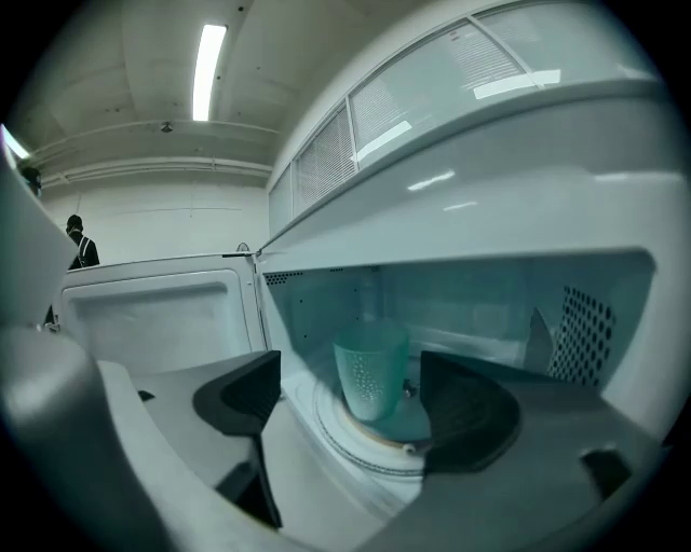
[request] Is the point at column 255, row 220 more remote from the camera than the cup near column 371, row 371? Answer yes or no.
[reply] Yes.
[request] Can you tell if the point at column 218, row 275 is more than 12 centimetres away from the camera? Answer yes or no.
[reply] Yes.
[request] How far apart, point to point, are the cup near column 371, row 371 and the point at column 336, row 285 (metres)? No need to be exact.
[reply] Approximately 0.20 metres.
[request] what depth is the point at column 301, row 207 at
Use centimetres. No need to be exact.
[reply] Approximately 166 centimetres.
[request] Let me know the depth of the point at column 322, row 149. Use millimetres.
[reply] Approximately 1298 millimetres.
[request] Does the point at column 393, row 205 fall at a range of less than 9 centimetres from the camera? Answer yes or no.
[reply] Yes.
